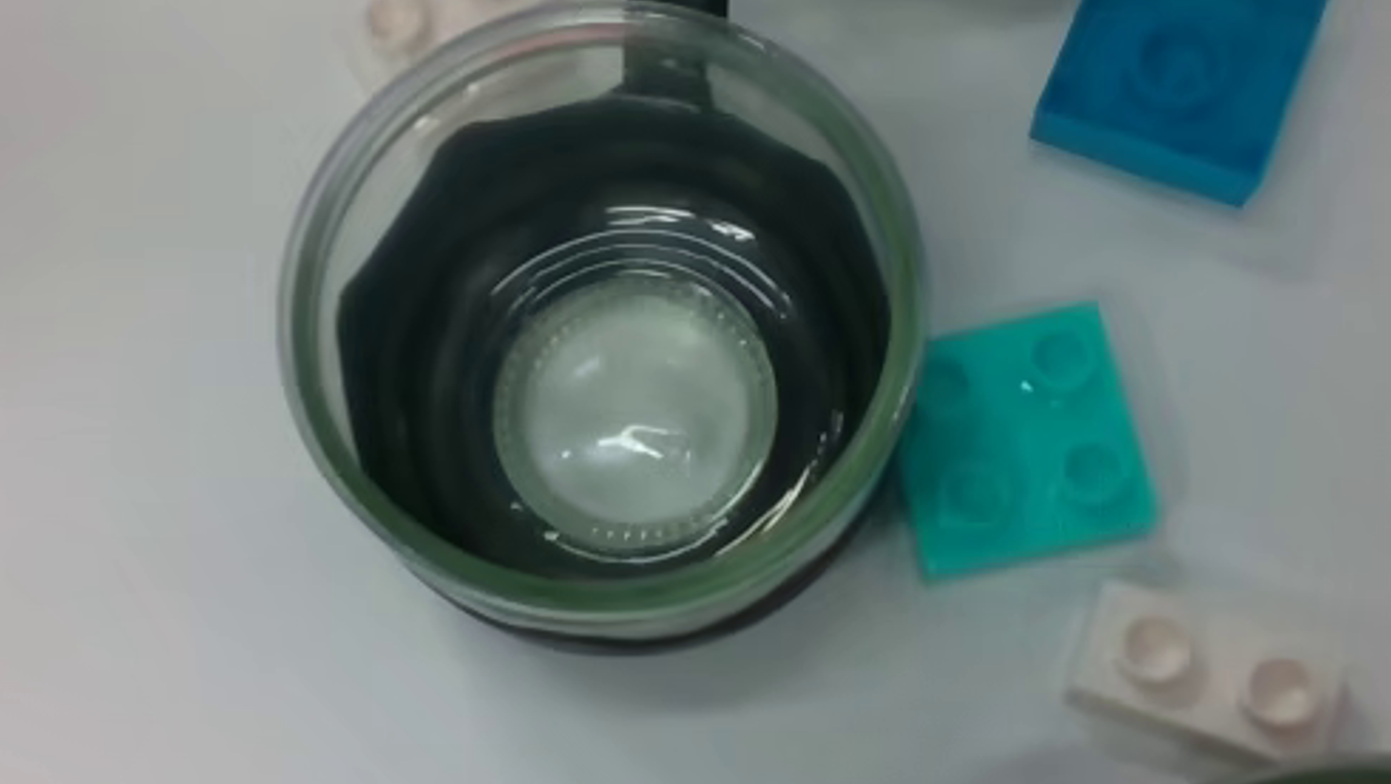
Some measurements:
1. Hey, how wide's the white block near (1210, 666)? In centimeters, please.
1.6 cm.
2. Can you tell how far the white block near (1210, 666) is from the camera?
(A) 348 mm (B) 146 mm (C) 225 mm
C
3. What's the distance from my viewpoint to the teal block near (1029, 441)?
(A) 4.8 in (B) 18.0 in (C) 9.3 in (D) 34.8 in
C
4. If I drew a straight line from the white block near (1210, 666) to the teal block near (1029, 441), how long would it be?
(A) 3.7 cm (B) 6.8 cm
A
